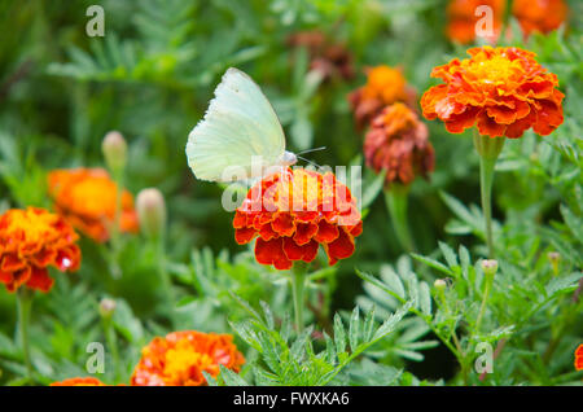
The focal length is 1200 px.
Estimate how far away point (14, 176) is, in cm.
55.1
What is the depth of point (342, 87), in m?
0.610
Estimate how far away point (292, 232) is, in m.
0.393
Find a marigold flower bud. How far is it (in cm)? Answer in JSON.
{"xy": [150, 211], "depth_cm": 51.2}
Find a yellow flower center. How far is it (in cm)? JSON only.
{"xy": [492, 69], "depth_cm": 41.1}
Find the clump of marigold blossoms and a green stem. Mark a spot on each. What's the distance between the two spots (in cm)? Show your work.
Clump of marigold blossoms: at (495, 93), depth ~ 40.4 cm
Green stem: at (487, 179), depth ~ 42.7 cm
Gap across the image ~ 2.8 cm
Depth gap = 42.7 - 40.4 = 2.3 cm
Straight-line distance = sqrt(gap across the image**2 + depth gap**2) = sqrt(2.8**2 + 2.3**2) = 3.6 cm
